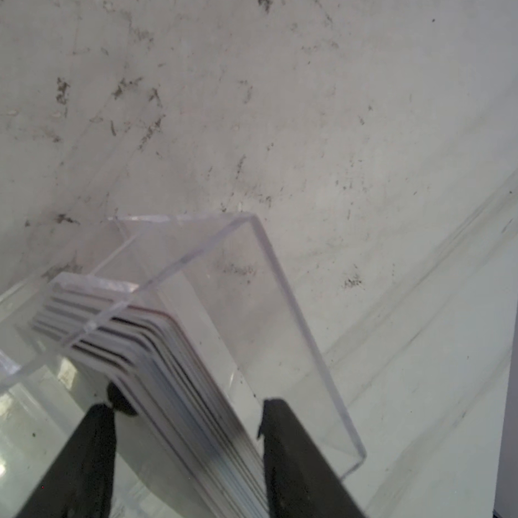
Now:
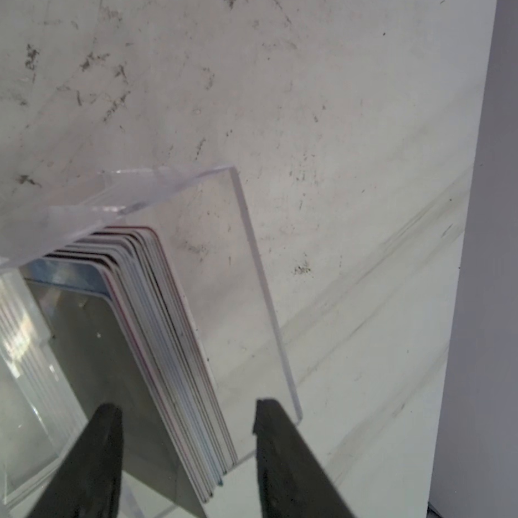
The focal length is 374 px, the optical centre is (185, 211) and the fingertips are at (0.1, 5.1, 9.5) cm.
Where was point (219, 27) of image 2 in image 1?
[256, 35]
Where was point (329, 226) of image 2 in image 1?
[380, 234]
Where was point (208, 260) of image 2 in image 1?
[256, 281]
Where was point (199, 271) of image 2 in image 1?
[247, 293]
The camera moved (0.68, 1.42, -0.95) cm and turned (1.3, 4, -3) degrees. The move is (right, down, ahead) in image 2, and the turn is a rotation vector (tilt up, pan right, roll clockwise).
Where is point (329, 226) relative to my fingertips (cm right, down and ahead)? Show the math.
In image 1: (380, 234)
Lens distortion: small
With the camera's turn undone = (380, 234) rotated by (-1.3, -4, 3) degrees = (347, 251)
Shift in y = 251 − 226 = 25 px
Pixels from centre = 251 − 211 = 40 px
Depth = (focal length × move down − pixels from centre × move ahead) / shift = (374 × 1.42 − 40 × (-0.95)) / 25 = (531.08 − (-38)) / 25 = 569.08 / 25 = 22.8 cm
Right of the camera = (x − centre x) × depth / focal length = (329 − 185) × 22.8 / 374 = 8.8 cm
Down from the camera = (y − centre y) × depth / focal length = (226 − 211) × 22.8 / 374 = 0.9 cm
From the fingertips = (right, down, depth) − fingertips = (8.8, 0.9, 22.8) − (0.1, 5.1, 9.5) = (8.7, -4.2, 13.3) cm
Between the fingers? no
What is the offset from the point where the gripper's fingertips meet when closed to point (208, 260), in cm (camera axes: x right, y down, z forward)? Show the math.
In image 1: (256, 281)
Lens distortion: small
With the camera's turn undone = (256, 281) rotated by (-1.3, -4, 3) degrees = (226, 292)
Shift in y = 292 − 260 = 32 px
Pixels from centre = 292 − 211 = 81 px
Depth = (focal length × move down − pixels from centre × move ahead) / shift = (374 × 1.42 − 81 × (-0.95)) / 32 = (531.08 − (-76.95)) / 32 = 608.03 / 32 = 19.0 cm
Right of the camera ≈ 1.2 cm
Down from the camera ≈ 2.3 cm
From the fingertips = (right, down, depth) − fingertips = (1.2, 2.3, 19.0) − (0.1, 5.1, 9.5) = (1.1, -2.8, 9.5) cm
Between the fingers? no
